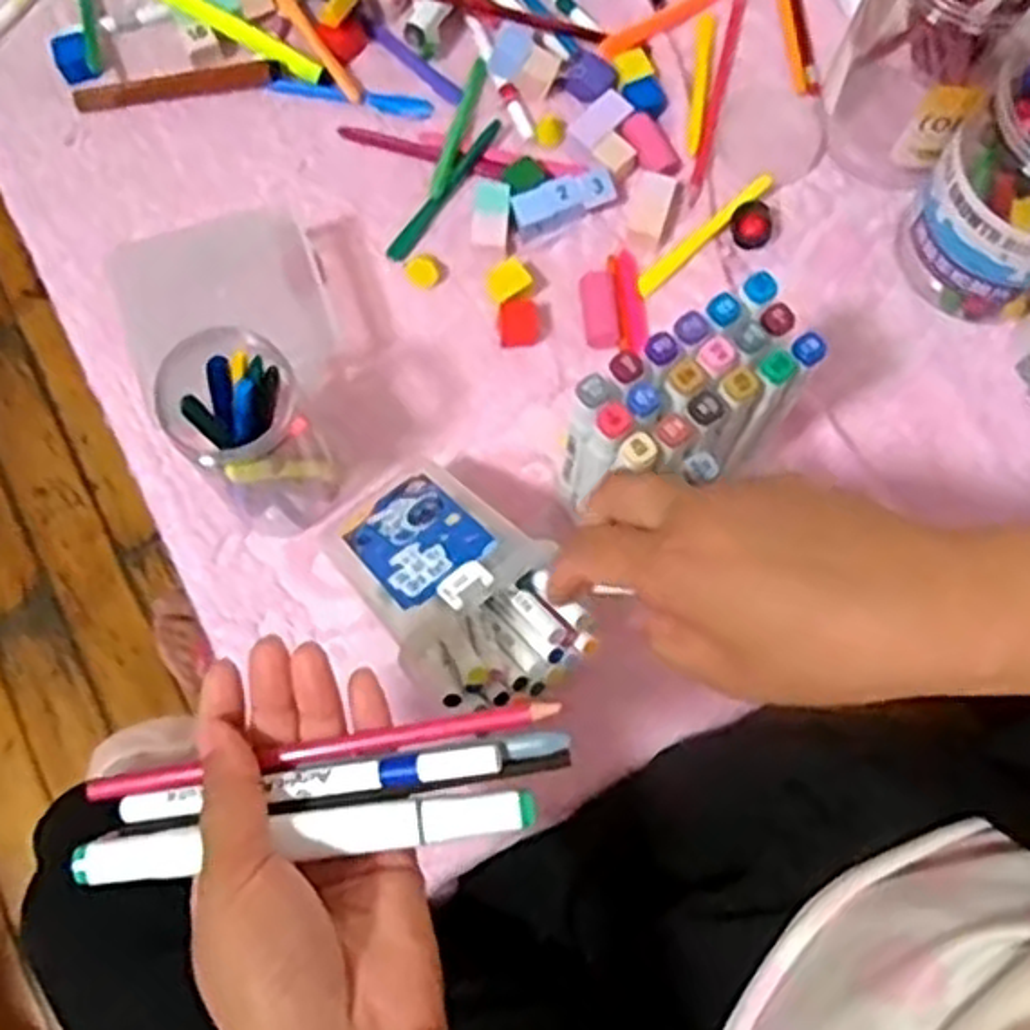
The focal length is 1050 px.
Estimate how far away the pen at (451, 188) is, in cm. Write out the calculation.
Edge pixels: (501, 122), (391, 260)
True size across the line of sight ≈ 10.7 cm
Size in the image = √((501 − 391)² + (260 − 122)²) = 176 px
Depth = focal length × true size / size in the image = 1050 × 10.7 / 176 = 63.8 cm
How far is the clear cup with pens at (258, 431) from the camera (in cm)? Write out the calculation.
Edge pixels: (187, 338), (312, 527)
True size across the line of sight ≈ 11.5 cm
Size in the image = √((312 − 187)² + (527 − 338)²) = 227 px
Depth = focal length × true size / size in the image = 1050 × 11.5 / 227 = 53.2 cm
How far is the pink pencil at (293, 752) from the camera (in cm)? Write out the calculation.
Edge pixels: (86, 794), (560, 707)
True size across the line of sight ≈ 17.3 cm
Size in the image = √((560 − 86)² + (794 − 707)²) = 482 px
Depth = focal length × true size / size in the image = 1050 × 17.3 / 482 = 37.7 cm
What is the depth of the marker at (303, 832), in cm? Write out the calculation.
Edge pixels: (71, 867), (536, 809)
True size across the line of sight ≈ 16.2 cm
Size in the image = √((536 − 71)² + (867 − 809)²) = 469 px
Depth = focal length × true size / size in the image = 1050 × 16.2 / 469 = 36.3 cm
